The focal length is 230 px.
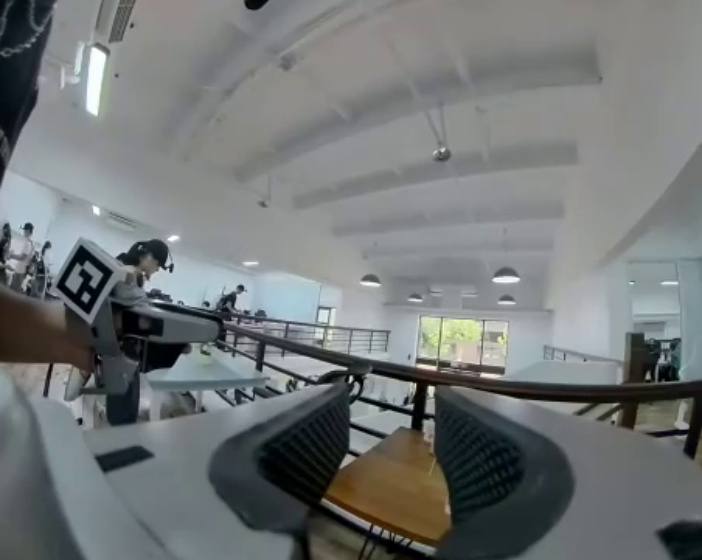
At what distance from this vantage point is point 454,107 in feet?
6.944

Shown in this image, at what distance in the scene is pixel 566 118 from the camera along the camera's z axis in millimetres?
1701

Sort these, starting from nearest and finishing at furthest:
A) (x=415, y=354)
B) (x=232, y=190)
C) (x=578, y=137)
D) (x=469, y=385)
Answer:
(x=469, y=385) < (x=578, y=137) < (x=232, y=190) < (x=415, y=354)

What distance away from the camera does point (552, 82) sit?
50.34 inches

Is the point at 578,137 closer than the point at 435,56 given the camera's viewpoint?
No

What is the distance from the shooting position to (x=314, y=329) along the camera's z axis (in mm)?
5761

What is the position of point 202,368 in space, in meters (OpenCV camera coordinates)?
(-1.051, 0.618, 1.515)

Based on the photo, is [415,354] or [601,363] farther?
[415,354]

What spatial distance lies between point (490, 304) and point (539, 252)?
1964 mm

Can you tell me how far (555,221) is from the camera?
3.542 metres

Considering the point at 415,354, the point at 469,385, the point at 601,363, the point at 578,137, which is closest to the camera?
the point at 469,385

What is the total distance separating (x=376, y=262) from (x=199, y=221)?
4574 mm

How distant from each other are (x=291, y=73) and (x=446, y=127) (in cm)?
195.3

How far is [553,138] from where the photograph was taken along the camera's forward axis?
2.070m

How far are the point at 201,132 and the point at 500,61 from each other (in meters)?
3.869

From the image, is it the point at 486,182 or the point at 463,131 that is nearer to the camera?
the point at 463,131

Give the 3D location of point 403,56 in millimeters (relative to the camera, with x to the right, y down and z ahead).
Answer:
(419, -2165, 1686)

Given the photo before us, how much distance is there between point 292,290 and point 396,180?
141.26 inches

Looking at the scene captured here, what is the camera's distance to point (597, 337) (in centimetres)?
228.1

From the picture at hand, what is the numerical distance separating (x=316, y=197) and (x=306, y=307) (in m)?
2.605

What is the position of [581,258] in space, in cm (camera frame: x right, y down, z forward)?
(342.9, -29.1, 250.8)

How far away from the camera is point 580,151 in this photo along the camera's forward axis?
1946 mm

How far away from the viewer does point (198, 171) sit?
3.803 metres
